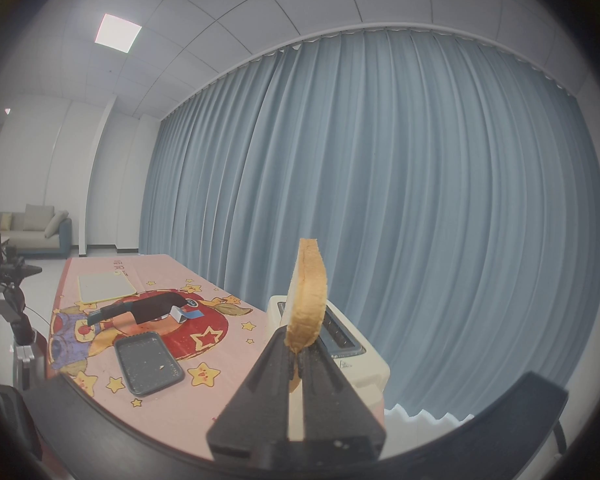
- farther item, point (288, 158) vs point (368, 146): Point (288, 158).
- lens-to-point (359, 102) distance: 82.9 cm.
- point (365, 330) distance to camera: 84.6 cm.
- measured depth of point (259, 135): 115.8 cm.
- depth of point (290, 85): 105.1 cm.
- depth reading for point (258, 160): 118.4 cm.
